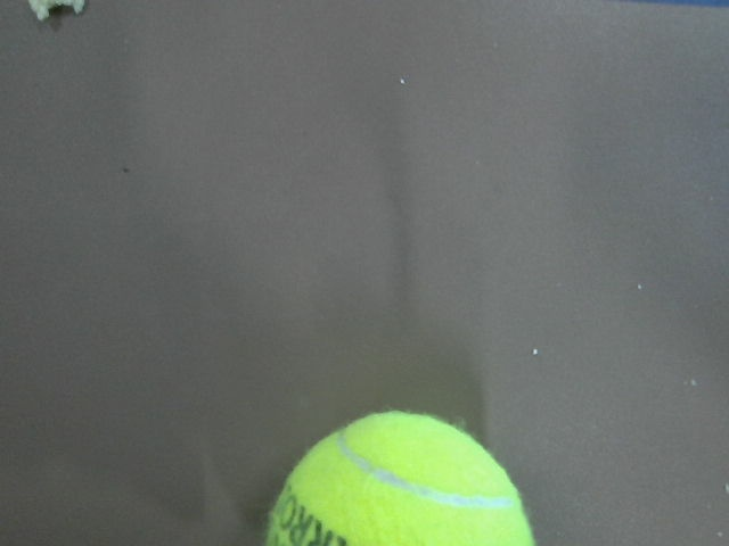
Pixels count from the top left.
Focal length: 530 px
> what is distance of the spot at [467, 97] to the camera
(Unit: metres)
0.170 metres.
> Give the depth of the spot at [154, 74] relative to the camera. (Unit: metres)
It's about 0.165 metres away.
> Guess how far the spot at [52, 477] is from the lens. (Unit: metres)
Depth: 0.167 metres.
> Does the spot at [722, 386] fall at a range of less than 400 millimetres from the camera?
yes
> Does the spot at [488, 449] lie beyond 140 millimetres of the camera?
yes
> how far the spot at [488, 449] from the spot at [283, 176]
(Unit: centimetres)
About 11.1 centimetres.
